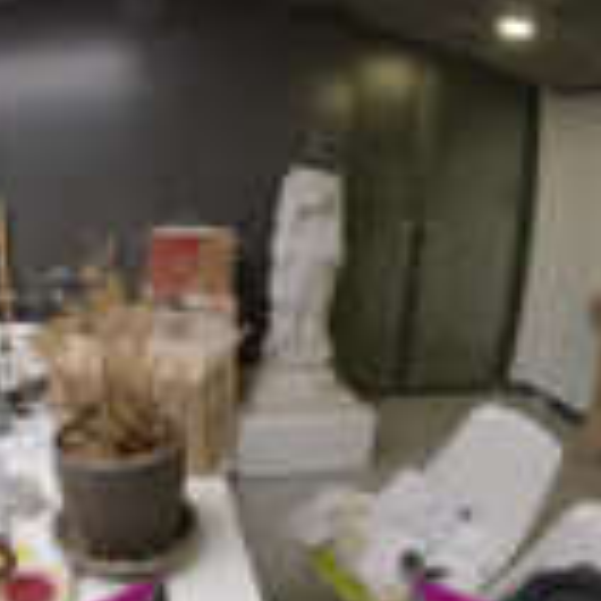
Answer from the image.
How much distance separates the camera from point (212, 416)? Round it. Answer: 1.1m
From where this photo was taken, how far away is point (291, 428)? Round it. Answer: 2.4m
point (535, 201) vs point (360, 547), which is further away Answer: point (535, 201)
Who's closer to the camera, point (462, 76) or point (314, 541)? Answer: point (314, 541)
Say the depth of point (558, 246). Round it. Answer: 3.7m
